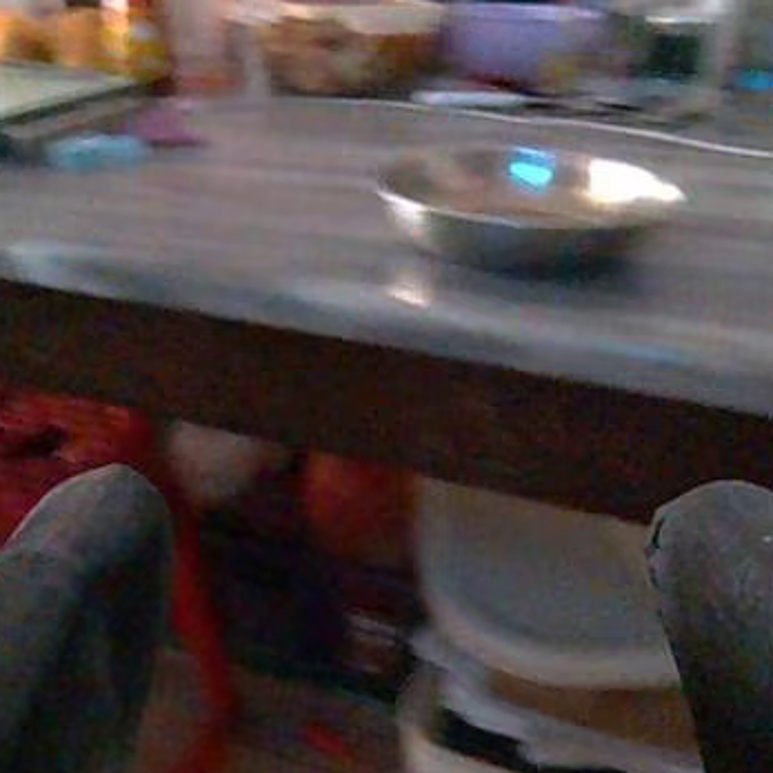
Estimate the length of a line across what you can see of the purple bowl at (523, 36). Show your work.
True span ~ 6.5 cm
Edges: (521, 87), (525, 5)
Span in pixels = sqrt((525 - 521)**2 + (87 - 5)**2) = 82 px
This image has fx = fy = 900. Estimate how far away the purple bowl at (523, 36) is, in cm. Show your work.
Distance = focal length * true span / span in pixels = 900 * 6.5 / 82 = 71.3 cm
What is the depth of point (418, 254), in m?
0.402
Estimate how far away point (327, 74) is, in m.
0.733
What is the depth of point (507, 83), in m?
0.766
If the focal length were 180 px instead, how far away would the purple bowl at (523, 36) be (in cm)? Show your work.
Distance = focal length * true span / span in pixels = 180 * 6.5 / 82 = 14.3 cm
